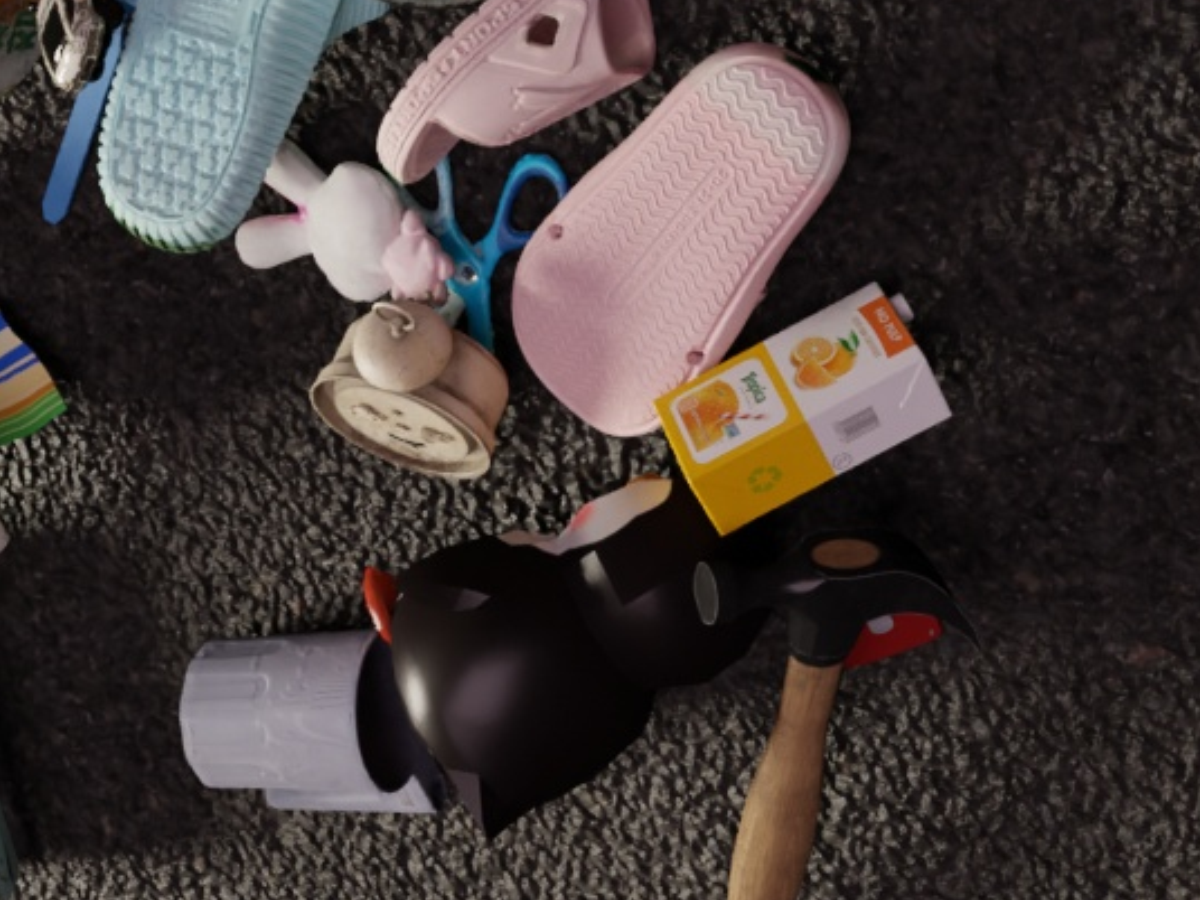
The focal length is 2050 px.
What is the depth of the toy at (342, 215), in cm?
101.0
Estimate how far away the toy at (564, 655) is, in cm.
97.2
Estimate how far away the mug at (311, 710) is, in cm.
108.3
